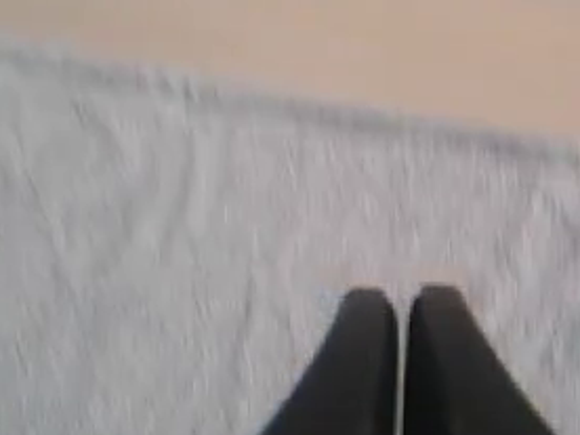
Camera-to-spot at (x=429, y=11) range? 59.7 centimetres
Of the spot at (x=106, y=225) and the spot at (x=173, y=427), which has the smaller depth? the spot at (x=173, y=427)
Depth to the towel at (x=59, y=299), please. 47.8 centimetres
Compute the depth of the spot at (x=72, y=370) in camera coordinates. 45.5 centimetres
camera to the spot at (x=55, y=125) distance pls 54.6 centimetres
